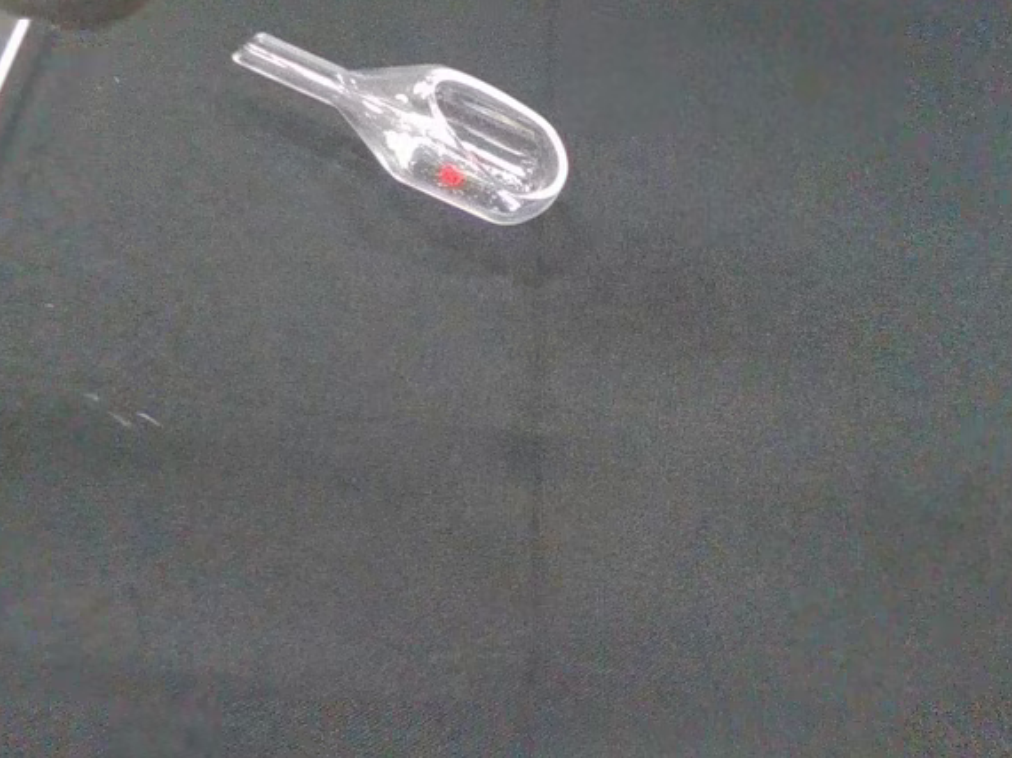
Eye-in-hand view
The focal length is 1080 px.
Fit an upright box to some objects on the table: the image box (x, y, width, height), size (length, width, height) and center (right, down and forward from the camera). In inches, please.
- clear plastic scoop: [233, 34, 335, 191], [4.1, 1.1, 1.1], [-1.3, -3.1, 12.6] in

